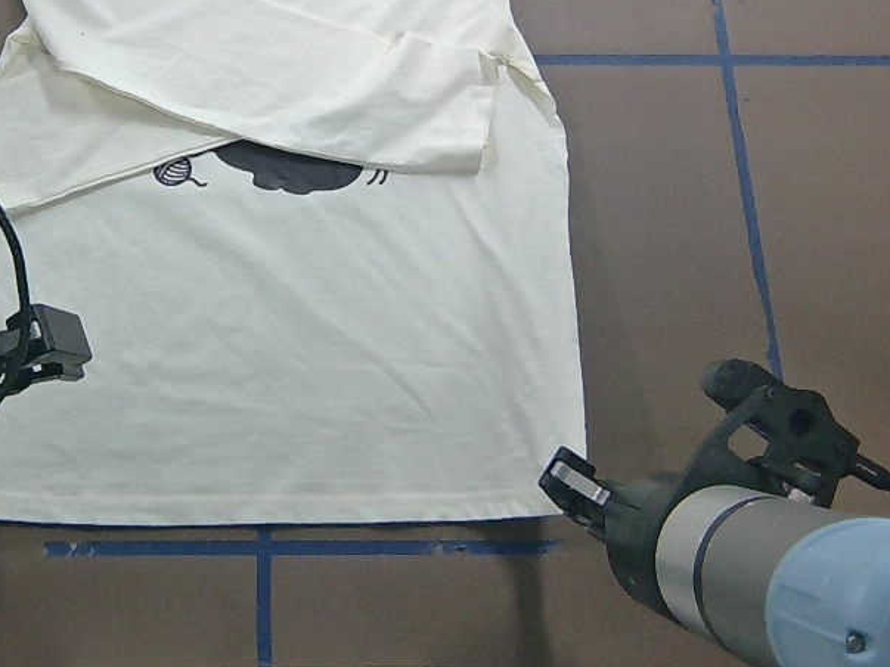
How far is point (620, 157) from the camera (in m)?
0.870
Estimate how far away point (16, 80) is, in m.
0.886
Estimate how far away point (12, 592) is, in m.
0.741
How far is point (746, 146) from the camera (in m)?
0.868
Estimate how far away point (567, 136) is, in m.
0.865
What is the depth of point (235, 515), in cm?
76.2
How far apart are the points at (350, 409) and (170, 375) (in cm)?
14.1
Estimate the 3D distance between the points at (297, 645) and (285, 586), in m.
0.040
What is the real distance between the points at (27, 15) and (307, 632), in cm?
54.9
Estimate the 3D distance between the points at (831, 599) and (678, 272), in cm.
48.0
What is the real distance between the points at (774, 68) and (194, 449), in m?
0.591
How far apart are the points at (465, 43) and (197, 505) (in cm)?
44.1
